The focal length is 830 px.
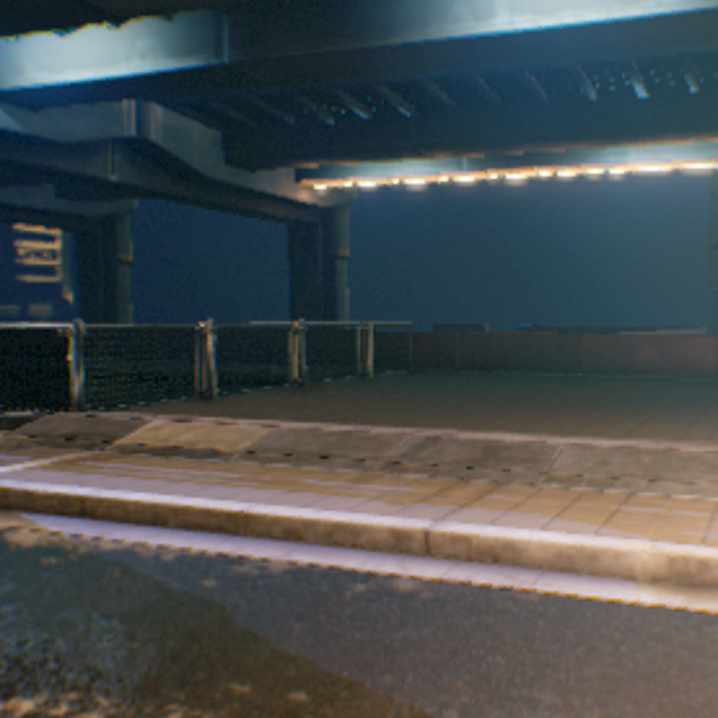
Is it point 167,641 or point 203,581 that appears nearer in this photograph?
point 167,641

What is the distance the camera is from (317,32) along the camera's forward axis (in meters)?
21.0

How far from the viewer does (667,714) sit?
3227 millimetres

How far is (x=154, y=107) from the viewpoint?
3266 centimetres

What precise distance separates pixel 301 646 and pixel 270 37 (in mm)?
19886

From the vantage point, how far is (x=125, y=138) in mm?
31426

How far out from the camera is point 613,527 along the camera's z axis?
214 inches

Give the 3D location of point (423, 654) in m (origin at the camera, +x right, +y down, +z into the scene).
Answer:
(0.34, 1.44, 3.99)

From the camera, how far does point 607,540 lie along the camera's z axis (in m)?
5.11

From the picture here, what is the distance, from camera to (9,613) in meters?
4.88

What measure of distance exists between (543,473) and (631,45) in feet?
49.9

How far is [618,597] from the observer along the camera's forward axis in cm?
462

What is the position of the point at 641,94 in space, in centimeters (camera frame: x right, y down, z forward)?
(979, -900, 2743)

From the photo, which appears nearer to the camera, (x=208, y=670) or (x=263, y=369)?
(x=208, y=670)

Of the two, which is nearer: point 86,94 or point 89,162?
point 86,94

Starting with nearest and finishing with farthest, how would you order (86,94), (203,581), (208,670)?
(208,670), (203,581), (86,94)

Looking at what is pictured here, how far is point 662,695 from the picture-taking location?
11.1 ft

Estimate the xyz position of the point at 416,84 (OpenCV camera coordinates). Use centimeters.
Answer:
(225, -958, 2947)

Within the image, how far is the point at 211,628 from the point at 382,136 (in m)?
29.9

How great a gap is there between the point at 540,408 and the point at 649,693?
8.03 m

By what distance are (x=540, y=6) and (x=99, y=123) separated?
17.5 m

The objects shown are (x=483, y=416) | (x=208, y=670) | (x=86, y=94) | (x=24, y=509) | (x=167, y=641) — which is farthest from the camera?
(x=86, y=94)

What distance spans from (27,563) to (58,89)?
22.5 meters
